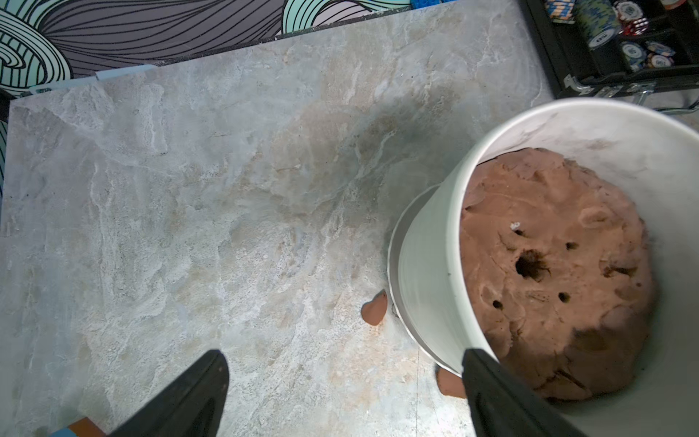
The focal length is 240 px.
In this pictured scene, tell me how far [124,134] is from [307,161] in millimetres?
270

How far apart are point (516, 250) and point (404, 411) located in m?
0.20

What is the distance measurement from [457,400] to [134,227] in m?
0.43

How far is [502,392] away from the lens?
7.2 cm

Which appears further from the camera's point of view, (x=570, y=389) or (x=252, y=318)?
(x=252, y=318)

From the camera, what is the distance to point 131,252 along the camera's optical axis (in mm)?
308

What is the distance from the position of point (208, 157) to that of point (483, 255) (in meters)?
0.35

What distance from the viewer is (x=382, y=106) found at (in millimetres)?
362

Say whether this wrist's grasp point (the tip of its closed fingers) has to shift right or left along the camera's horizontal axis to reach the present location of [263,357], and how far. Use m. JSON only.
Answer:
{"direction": "left", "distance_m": 0.094}

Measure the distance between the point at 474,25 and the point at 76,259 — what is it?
65.4 cm

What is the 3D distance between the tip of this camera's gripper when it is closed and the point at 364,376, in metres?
0.21

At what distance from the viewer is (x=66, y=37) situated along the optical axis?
0.34 m

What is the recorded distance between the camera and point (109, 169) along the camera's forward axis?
339 millimetres

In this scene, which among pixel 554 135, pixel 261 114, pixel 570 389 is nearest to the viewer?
pixel 570 389

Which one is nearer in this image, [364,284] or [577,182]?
[577,182]

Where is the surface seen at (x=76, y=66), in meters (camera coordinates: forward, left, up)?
(0.364, 0.401, 0.217)

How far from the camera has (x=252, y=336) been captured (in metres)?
0.28

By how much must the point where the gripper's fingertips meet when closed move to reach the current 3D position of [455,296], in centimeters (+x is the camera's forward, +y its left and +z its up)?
(3.6, -5.9, 1.3)

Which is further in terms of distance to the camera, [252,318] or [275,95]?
[275,95]

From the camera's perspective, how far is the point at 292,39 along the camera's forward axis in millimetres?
398

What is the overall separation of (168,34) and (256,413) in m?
0.49

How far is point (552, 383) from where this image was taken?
173 mm

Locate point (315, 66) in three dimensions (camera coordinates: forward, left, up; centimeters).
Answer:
(38.3, 4.8, 22.6)

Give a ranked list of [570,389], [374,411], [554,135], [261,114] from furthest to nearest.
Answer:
[261,114] → [374,411] → [554,135] → [570,389]

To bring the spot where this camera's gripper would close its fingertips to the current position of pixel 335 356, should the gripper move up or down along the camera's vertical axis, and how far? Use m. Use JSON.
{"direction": "down", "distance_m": 0.092}

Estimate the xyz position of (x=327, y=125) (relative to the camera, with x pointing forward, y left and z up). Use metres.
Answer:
(0.354, 0.027, 0.129)

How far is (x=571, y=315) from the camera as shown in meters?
0.18
